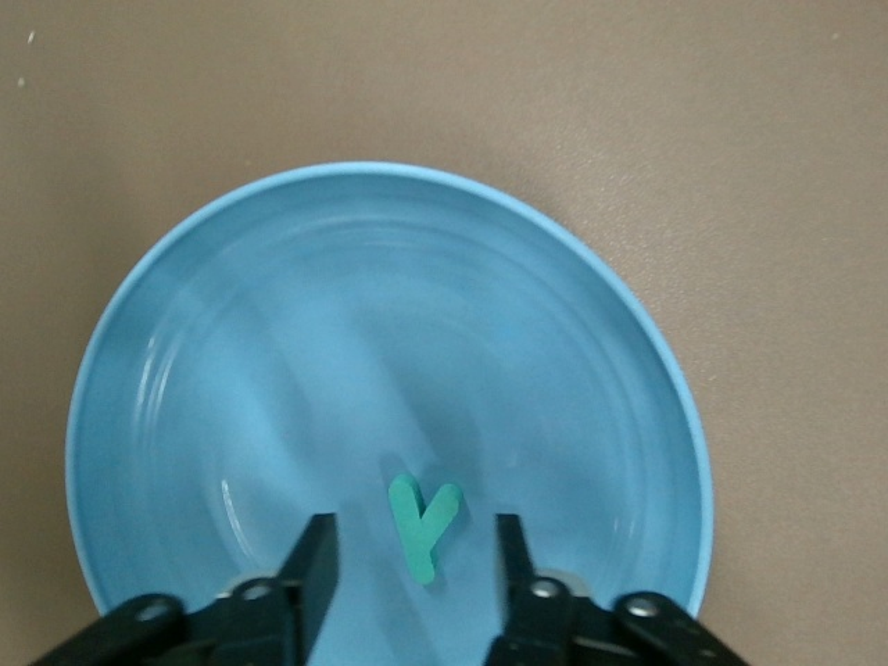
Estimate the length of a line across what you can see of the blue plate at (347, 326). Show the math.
True size ≈ 18.8 cm
Edge pixels: (71, 414), (695, 414)
Size in pixels = 695 - 71 = 624 px
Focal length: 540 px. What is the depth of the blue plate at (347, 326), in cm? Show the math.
Distance from the camera = focal length · true size / size in pixels = 540 · 18.8 / 624 = 16.3 cm
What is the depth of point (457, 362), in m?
0.169
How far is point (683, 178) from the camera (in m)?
0.159
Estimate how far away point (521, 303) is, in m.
0.160
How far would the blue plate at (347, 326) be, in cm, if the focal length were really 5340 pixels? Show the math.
Distance from the camera = focal length · true size / size in pixels = 5340 · 18.8 / 624 = 160.9 cm
